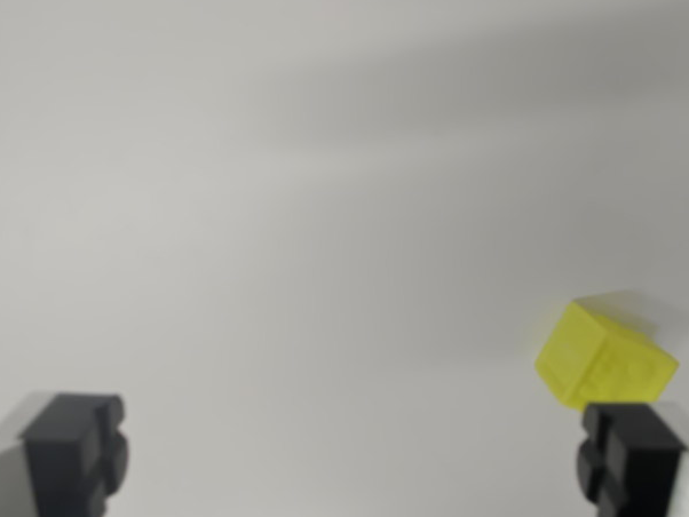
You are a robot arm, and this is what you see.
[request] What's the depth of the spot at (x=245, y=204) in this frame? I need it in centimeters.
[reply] In camera coordinates, the spot at (x=245, y=204) has a depth of 38.2 cm.
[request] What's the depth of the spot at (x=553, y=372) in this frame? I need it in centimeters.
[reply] In camera coordinates, the spot at (x=553, y=372) has a depth of 38.1 cm.
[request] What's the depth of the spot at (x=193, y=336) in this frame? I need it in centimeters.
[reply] In camera coordinates, the spot at (x=193, y=336) has a depth of 40.4 cm.
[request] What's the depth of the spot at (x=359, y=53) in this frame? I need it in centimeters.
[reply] In camera coordinates, the spot at (x=359, y=53) has a depth of 36.0 cm.
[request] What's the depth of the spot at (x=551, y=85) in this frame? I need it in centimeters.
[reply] In camera coordinates, the spot at (x=551, y=85) has a depth of 36.5 cm.
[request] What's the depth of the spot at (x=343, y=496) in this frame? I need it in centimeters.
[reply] In camera coordinates, the spot at (x=343, y=496) has a depth of 43.6 cm.
